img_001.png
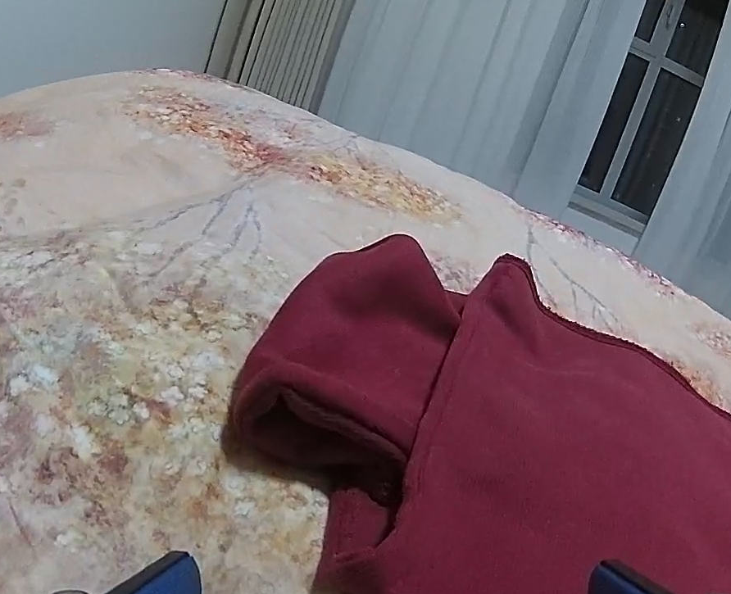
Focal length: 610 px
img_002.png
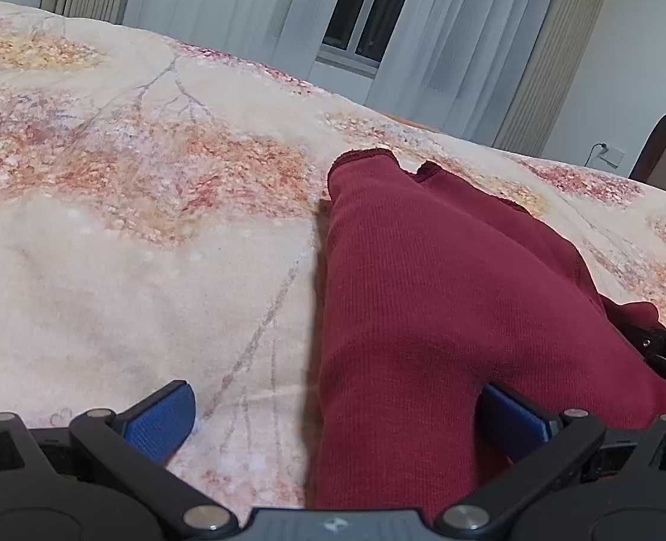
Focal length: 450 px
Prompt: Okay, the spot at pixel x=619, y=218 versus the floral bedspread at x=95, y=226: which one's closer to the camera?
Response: the floral bedspread at x=95, y=226

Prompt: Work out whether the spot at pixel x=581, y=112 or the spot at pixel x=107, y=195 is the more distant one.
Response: the spot at pixel x=581, y=112

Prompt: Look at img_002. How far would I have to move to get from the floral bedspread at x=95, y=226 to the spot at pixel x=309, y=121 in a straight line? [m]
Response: about 0.27 m

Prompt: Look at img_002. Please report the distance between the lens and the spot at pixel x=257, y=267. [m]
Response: about 0.20 m

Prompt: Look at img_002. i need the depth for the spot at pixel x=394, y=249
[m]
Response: about 0.17 m

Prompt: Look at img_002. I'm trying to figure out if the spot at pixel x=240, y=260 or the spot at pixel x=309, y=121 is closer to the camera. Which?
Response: the spot at pixel x=240, y=260

